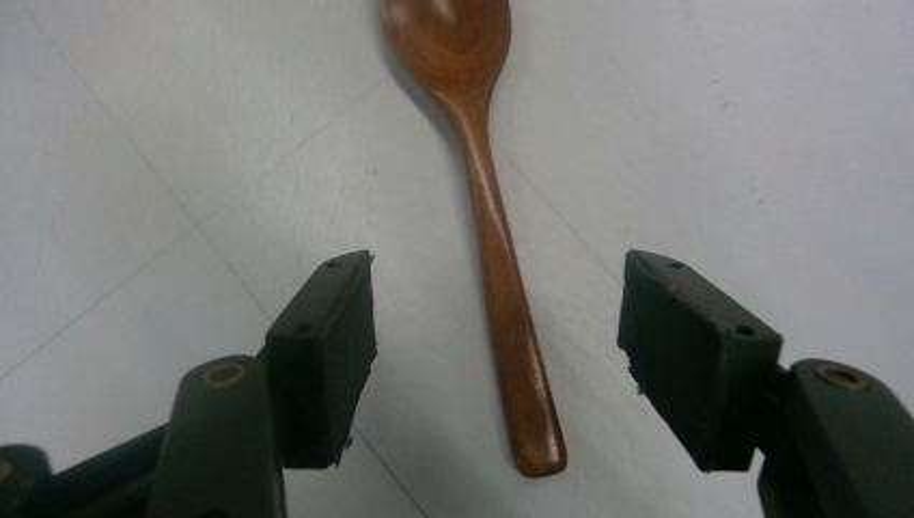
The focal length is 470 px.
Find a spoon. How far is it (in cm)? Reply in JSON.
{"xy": [449, 35], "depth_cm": 14.7}
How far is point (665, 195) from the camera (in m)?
0.157
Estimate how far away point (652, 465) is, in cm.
14.7
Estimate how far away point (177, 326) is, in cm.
14.7
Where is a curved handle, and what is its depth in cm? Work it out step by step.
Position in the image: (535, 428)
Edge pixels: (462, 103), (545, 476)
Span in pixels = √((545 − 462)² + (476 − 103)²) = 382 px
Real span ≈ 11.7 cm
Depth = focal length × real span / span in pixels = 470 × 11.7 / 382 = 14.4 cm
